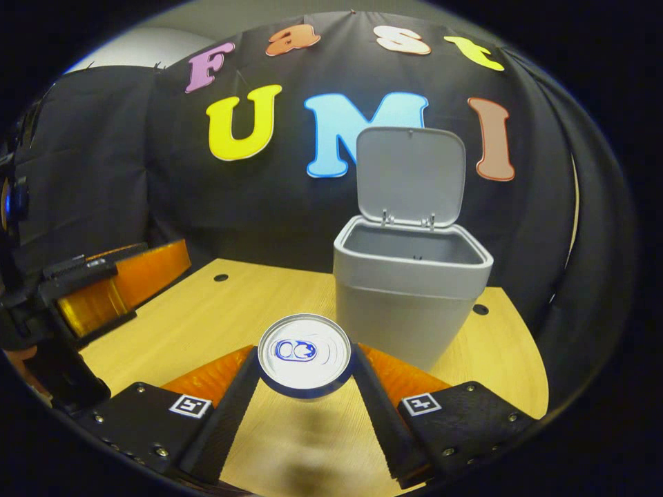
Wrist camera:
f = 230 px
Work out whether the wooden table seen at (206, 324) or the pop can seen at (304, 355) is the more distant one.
wooden table

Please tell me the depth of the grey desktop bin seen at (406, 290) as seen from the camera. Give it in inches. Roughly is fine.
10

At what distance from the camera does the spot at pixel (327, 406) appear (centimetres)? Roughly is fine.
28

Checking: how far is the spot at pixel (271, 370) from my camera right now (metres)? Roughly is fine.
0.11

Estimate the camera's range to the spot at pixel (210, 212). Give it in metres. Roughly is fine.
0.73

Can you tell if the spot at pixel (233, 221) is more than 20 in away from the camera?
yep

